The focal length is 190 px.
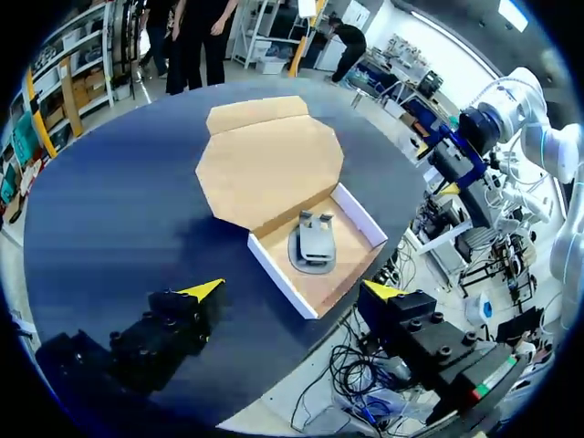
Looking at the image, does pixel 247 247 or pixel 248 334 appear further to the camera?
pixel 247 247

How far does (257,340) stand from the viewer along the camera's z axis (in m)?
0.214

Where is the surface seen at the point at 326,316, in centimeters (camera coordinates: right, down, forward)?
(4.9, 15.4, 25.9)

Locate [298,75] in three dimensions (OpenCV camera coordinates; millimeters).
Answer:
(91, -2419, 2732)

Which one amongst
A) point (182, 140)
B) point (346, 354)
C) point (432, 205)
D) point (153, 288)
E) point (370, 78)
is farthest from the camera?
point (370, 78)

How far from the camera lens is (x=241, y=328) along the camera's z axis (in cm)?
21.5

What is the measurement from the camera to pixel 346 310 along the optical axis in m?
0.272

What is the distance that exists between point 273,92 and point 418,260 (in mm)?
1694

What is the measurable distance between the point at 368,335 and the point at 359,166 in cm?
93.2

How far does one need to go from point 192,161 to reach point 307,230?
24.7 cm

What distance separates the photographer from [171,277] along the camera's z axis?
0.711 feet

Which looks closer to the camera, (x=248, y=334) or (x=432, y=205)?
(x=248, y=334)

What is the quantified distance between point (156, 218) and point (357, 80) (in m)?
1.852

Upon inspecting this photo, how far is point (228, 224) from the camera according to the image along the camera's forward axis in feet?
0.937

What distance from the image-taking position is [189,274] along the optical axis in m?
0.229

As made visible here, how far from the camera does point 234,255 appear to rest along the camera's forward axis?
26.5cm

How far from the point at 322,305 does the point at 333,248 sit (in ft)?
0.295

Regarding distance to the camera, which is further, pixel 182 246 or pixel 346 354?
pixel 346 354

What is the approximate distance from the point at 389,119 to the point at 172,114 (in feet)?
12.292

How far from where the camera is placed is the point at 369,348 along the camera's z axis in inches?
32.37

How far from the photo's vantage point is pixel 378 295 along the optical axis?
85 mm

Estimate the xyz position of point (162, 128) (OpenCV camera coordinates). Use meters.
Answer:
(-0.302, -0.199, 0.339)

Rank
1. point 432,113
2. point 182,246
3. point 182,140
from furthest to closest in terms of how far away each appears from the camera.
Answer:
1. point 432,113
2. point 182,140
3. point 182,246
